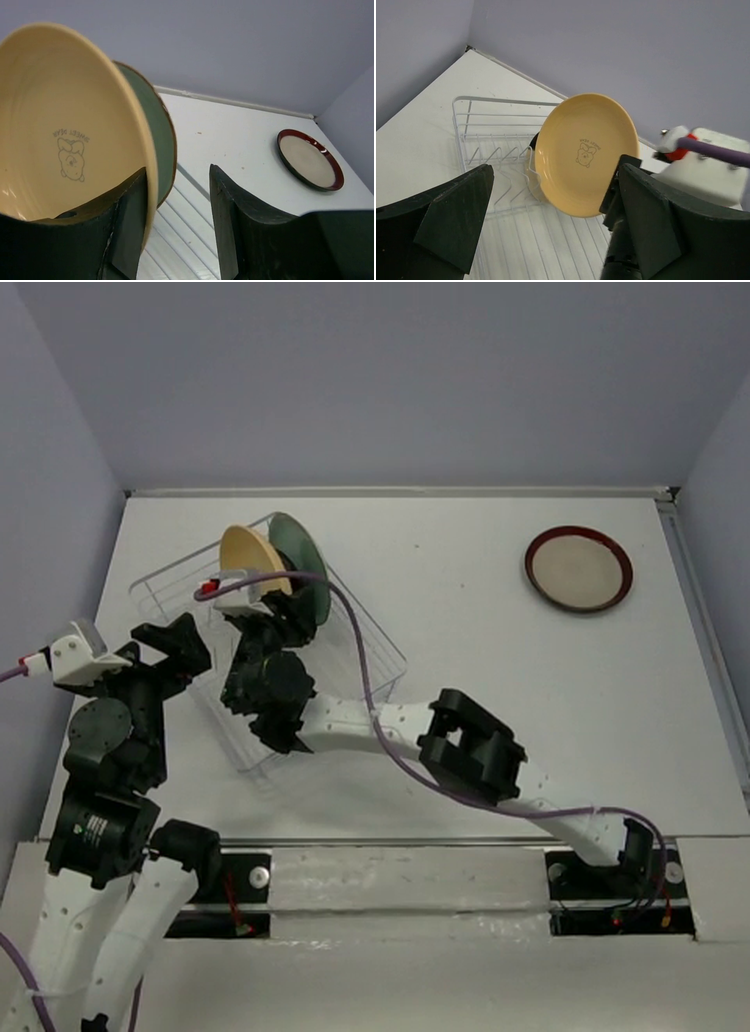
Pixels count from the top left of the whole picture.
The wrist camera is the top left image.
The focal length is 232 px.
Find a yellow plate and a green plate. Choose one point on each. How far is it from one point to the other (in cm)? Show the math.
Yellow plate: pixel (58, 134), depth ≈ 19.4 cm
Green plate: pixel (156, 132), depth ≈ 24.6 cm
Gap in the image plane ≈ 7.6 cm
Depth gap = 24.6 − 19.4 = 5.2 cm
Straight-line distance = √(gap in the image plane² + depth gap²) = √(7.6² + 5.2²) = 9.2 cm
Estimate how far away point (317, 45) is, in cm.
62.6
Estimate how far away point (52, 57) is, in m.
0.18
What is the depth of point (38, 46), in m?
0.17
